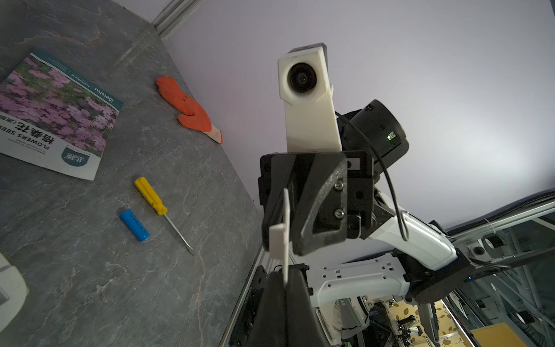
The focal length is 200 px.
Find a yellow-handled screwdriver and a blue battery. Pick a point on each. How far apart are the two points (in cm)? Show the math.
Yellow-handled screwdriver: pixel (143, 186), depth ≈ 32.1 cm
Blue battery: pixel (128, 217), depth ≈ 28.2 cm
Offset across the image ≈ 4.0 cm
Depth offset = 32.1 − 28.2 = 3.9 cm
Distance = √(offset across the image² + depth offset²) = √(4.0² + 3.9²) = 5.6 cm
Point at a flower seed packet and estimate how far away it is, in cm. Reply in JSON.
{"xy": [58, 112], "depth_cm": 26.3}
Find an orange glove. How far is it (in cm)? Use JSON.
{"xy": [193, 119], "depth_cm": 54.0}
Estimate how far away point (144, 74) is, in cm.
46.1
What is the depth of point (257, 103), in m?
0.639
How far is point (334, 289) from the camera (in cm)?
37.2
